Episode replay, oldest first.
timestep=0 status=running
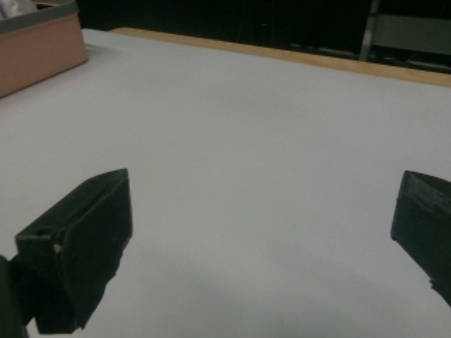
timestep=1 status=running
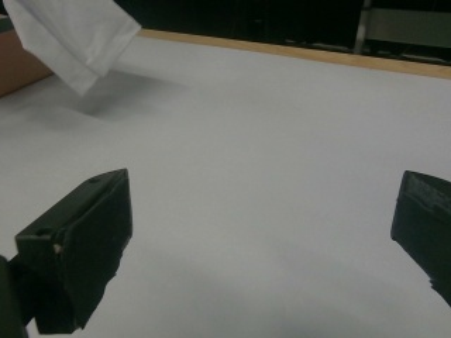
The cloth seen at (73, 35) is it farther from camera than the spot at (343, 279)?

Yep

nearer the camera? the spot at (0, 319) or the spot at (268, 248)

The spot at (0, 319)

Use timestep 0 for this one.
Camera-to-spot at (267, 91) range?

38.3 centimeters

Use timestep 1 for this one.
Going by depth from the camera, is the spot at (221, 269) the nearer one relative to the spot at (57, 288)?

Nope

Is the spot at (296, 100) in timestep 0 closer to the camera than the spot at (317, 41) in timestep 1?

Yep

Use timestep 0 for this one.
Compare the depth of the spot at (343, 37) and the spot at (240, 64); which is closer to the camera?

The spot at (240, 64)

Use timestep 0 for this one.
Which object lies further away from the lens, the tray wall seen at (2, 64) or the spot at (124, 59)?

The spot at (124, 59)

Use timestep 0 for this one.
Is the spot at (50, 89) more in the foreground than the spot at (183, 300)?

Nope

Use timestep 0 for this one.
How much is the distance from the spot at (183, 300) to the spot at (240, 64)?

36.7 centimeters

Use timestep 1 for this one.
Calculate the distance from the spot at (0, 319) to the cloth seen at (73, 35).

32.7 centimeters

